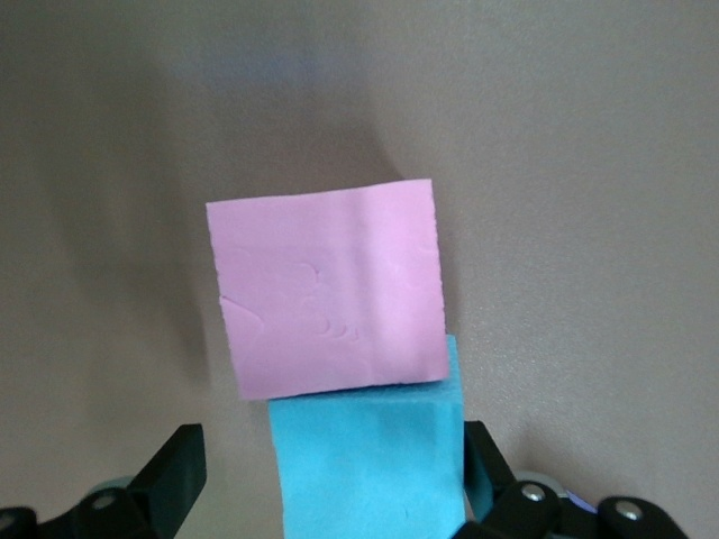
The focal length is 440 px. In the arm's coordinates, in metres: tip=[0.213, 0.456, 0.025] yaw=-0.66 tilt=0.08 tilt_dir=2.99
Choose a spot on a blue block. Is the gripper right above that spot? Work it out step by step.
Blue block: pixel (371, 465)
Where the gripper would land: (333, 429)
Error right in the picture: about 0.015 m
Error up in the picture: about 0.005 m (as if seen from straight overhead; perspective puts the point's pixel below the landing spot)
Picture right, in the arm's axes = (cos(yaw), sin(yaw)) = (cos(-0.66), sin(-0.66)) = (0.790, -0.613)
Picture up, in the arm's axes = (-sin(yaw), cos(yaw)) = (0.613, 0.790)
Move = error right * picture right + error up * picture up = 0.015 * (0.790, -0.613) + 0.005 * (0.613, 0.790) = (0.015, -0.005) m
New position = tip + move = (0.213, 0.456) + (0.015, -0.005) = (0.228, 0.451) m
Distance to move = sqrt(0.015^2 + (-0.005)^2) = 0.016 m
Lined up (within 0.02 m)? 0.016 < 0.02, so yes
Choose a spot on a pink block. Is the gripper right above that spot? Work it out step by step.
Pink block: pixel (330, 280)
Where the gripper would land: (333, 429)
Error right in the picture: about 0.004 m
Error up in the picture: about 0.063 m
Picture right, in the arm's axes = (cos(yaw), sin(yaw)) = (cos(-0.66), sin(-0.66)) = (0.790, -0.613)
Picture up, in the arm's axes = (-sin(yaw), cos(yaw)) = (0.613, 0.790)
Move = error right * picture right + error up * picture up = 0.004 * (0.790, -0.613) + 0.063 * (0.613, 0.790) = (0.042, 0.047) m
New position = tip + move = (0.213, 0.456) + (0.042, 0.047) = (0.255, 0.503) m
Distance to move = sqrt(0.042^2 + 0.047^2) = 0.063 m
Lined up (within 0.02 m)? 0.063 >= 0.02, so no
